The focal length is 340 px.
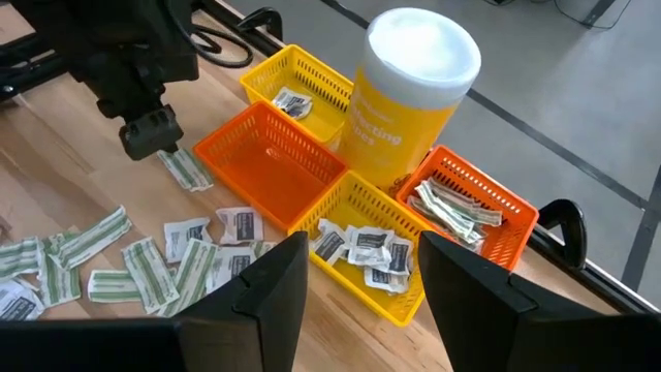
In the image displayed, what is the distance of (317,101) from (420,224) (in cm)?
25.6

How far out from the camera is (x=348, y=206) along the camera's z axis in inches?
17.15

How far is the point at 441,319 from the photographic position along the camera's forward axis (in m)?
0.088

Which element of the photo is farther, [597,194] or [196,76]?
[597,194]

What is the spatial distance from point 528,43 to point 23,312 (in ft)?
8.853

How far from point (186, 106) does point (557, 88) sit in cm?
226.0

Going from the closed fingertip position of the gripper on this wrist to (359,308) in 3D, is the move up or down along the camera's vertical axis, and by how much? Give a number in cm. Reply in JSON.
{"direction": "down", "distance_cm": 12.2}

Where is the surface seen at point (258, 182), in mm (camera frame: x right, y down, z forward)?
(-103, -4, 439)

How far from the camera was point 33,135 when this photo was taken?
0.426 metres

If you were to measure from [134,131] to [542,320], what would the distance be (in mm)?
377

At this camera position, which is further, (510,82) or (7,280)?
(510,82)

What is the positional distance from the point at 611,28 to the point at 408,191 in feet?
10.166

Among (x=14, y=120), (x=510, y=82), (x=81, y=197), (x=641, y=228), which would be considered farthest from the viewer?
(x=510, y=82)

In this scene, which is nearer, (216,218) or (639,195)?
(216,218)

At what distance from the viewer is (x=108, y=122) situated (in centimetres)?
45.2

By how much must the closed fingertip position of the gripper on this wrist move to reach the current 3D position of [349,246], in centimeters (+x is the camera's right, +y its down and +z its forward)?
(0.4, 5.4, 28.9)

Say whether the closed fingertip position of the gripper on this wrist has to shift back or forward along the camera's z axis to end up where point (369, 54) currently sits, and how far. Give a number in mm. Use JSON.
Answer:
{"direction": "forward", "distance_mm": 179}

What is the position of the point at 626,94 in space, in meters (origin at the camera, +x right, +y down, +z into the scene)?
(1.846, -0.581, 2.113)

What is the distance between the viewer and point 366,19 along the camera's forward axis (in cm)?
203.8

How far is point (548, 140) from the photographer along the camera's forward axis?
180.0 centimetres

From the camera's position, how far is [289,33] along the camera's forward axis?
6.093ft

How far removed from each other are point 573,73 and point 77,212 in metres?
2.637

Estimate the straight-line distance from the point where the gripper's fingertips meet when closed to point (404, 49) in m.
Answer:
0.228

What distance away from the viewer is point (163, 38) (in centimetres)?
27.7

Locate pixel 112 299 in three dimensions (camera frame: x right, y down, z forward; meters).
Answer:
(-0.236, 0.119, 0.347)

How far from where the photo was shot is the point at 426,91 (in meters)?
0.277

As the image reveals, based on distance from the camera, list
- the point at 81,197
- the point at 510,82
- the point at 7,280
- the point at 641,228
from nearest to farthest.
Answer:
the point at 7,280, the point at 81,197, the point at 641,228, the point at 510,82
